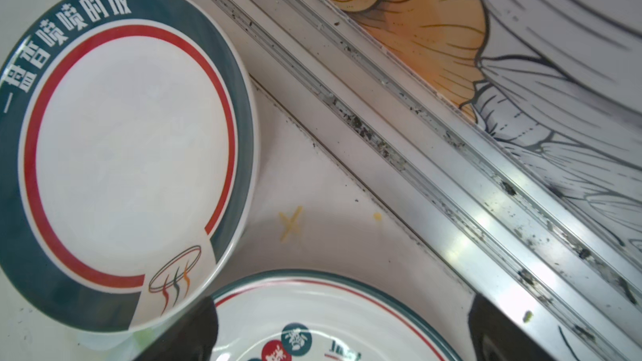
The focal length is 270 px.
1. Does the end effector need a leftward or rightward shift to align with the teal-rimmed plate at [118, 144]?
left
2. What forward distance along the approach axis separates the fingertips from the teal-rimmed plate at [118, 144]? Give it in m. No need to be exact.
0.11m
